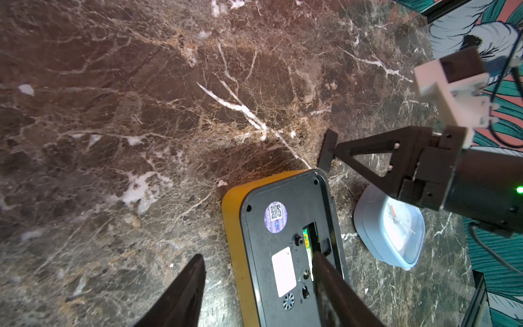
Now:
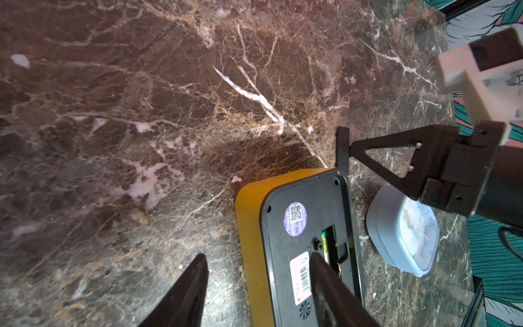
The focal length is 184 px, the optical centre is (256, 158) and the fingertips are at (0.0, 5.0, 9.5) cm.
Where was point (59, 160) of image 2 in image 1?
[60, 173]
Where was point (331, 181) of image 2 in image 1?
[310, 181]
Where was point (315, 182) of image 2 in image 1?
[293, 182]
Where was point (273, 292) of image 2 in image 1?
[255, 285]
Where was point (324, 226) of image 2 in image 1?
[305, 223]
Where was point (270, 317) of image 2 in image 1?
[254, 309]
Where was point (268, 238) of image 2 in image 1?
[249, 235]
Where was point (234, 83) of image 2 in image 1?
[217, 96]
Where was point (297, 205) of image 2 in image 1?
[277, 204]
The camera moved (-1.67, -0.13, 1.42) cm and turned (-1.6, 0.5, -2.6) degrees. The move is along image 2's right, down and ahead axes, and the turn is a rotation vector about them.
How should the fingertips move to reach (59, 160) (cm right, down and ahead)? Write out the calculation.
Match in image 1: (60, 173)
Lens distortion: small
Without the rotation = (60, 173) rotated by (1.6, -0.5, 2.6) degrees = (56, 159)
Parallax in x = 56 − 59 = -3 px, too small to triangulate
Depth ≈ 10.0 cm
Right of the camera = (x − centre x) × depth ÷ focal length = (59 − 256) × 10.0 ÷ 184 = -10.7 cm
Down from the camera = (y − centre y) × depth ÷ focal length = (160 − 158) × 10.0 ÷ 184 = 0.1 cm
Offset = (right, down, depth) − fingertips = (-10.7, 0.1, 10.0) − (0.0, 5.0, 9.5) = (-10.7, -4.9, 0.5) cm
Is that point where the fingertips would close? no
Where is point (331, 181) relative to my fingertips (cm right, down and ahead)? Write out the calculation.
Match in image 1: (310, 181)
Lens distortion: small
Without the rotation = (310, 181) rotated by (1.6, -0.5, 2.6) degrees = (307, 178)
Parallax in x = 307 − 331 = -24 px
Pixels from centre = 307 − 256 = 51 px
Depth = (focal length × move right − pixels from centre × move ahead) ÷ parallax = (184 × (-1.67) − 51 × 1.42) ÷ (-24) = (-307.28 − 72.42) ÷ (-24) = -379.7 ÷ (-24) = 15.8 cm
Right of the camera ≈ 6.4 cm
Down from the camera ≈ 1.8 cm
Offset = (right, down, depth) − fingertips = (6.4, 1.8, 15.8) − (0.0, 5.0, 9.5) = (6.4, -3.2, 6.3) cm
Is that point where the fingertips would close? no
